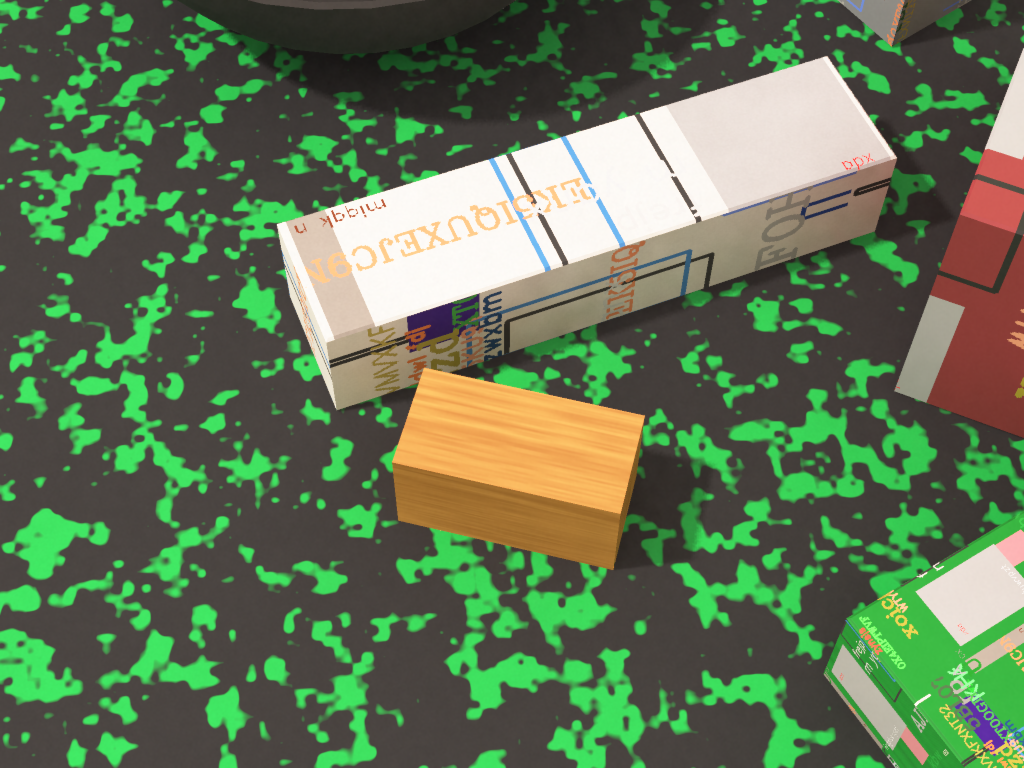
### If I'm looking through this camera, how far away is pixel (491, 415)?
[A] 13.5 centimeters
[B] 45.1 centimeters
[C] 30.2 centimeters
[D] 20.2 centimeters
B

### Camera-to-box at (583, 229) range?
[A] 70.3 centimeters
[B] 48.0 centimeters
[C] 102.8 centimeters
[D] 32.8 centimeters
B

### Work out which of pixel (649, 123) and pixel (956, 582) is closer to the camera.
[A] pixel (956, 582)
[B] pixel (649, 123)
A

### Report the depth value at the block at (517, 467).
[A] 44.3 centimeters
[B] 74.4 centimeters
A

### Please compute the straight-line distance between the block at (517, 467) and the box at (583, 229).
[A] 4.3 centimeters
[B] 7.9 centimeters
B

